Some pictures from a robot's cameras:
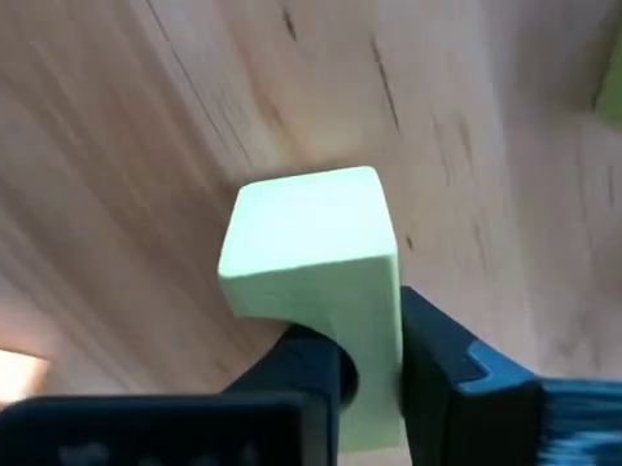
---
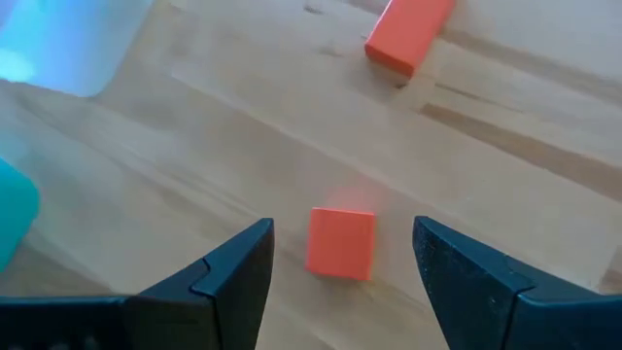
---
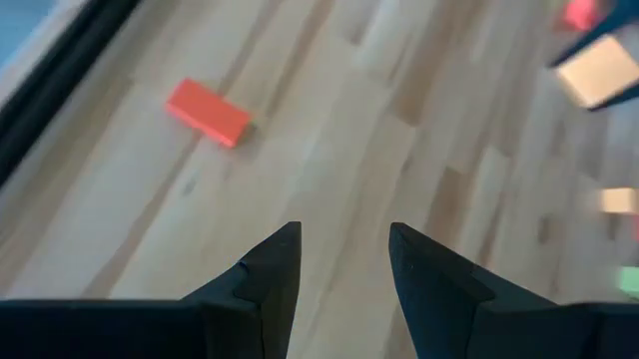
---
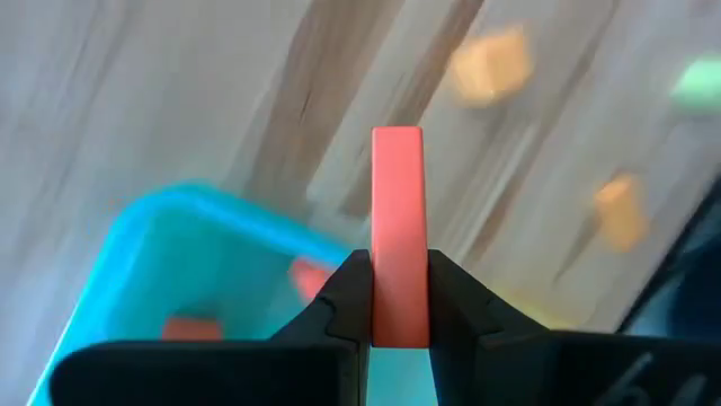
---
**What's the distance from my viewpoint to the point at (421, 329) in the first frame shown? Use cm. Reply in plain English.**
I'd estimate 8.0 cm.

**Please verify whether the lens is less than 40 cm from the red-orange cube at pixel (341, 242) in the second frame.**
Yes

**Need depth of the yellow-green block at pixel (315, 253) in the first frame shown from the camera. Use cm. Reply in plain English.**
About 7.0 cm.

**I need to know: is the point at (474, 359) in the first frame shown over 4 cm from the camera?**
Yes

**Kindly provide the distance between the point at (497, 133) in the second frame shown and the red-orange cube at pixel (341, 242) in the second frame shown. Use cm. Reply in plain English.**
I'd say 10.3 cm.

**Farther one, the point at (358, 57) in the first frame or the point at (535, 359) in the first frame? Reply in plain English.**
The point at (535, 359) in the first frame is the farther one.

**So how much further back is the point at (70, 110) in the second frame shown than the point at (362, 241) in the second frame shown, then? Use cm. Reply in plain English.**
by 7.8 cm

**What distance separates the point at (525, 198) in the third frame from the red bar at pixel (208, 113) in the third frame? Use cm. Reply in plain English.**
Estimated: 35.6 cm.

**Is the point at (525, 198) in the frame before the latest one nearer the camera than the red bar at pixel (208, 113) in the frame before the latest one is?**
No

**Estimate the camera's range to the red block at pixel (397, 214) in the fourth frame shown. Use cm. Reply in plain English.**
It's about 9.3 cm away.

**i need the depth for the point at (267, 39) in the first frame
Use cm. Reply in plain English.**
That's 7.9 cm.

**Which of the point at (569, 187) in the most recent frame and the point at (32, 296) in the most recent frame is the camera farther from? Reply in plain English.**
Probably the point at (569, 187) in the most recent frame.

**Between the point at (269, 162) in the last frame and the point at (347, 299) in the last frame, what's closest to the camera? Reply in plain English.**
The point at (347, 299) in the last frame, I think.

